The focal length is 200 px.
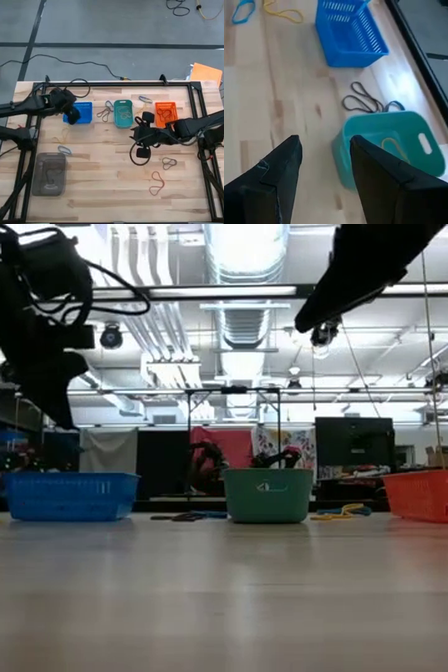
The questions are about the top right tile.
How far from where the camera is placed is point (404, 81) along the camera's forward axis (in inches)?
18.13

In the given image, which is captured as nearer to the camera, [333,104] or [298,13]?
[333,104]

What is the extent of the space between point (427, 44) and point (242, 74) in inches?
90.53

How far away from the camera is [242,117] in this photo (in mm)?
280

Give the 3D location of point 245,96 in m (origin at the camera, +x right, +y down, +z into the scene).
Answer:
(-0.140, -0.025, 0.297)

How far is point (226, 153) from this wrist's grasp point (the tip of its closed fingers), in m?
0.202

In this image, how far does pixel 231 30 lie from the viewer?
0.340m

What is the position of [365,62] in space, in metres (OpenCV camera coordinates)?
(0.056, -0.096, 0.403)

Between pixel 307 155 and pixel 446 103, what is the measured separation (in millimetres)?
322

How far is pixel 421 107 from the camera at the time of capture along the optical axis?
443mm

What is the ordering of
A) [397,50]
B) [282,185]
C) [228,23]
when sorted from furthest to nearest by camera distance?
[397,50] > [228,23] > [282,185]

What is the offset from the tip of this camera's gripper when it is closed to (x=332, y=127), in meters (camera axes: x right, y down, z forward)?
(-0.003, 0.008, 0.225)

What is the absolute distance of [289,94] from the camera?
1.084 ft

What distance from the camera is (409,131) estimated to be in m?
0.358

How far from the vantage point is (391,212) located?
0.228 ft

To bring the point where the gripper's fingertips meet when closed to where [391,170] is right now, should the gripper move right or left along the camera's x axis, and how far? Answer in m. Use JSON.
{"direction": "right", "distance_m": 0.023}

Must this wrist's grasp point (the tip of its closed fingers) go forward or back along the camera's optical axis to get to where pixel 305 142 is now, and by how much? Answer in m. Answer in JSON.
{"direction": "forward", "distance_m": 0.194}

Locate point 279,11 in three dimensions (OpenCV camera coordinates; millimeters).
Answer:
(-120, -212, 410)

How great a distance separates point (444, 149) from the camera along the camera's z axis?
41.3 centimetres

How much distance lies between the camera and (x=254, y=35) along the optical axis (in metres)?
0.356

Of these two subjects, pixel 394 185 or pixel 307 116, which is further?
pixel 307 116

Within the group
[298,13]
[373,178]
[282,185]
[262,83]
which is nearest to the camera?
[282,185]

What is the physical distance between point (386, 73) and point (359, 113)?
0.439ft

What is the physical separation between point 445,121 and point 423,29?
224.7 cm

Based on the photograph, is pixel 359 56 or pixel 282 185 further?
pixel 359 56

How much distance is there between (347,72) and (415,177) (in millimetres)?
353

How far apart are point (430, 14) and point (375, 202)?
118.34 inches
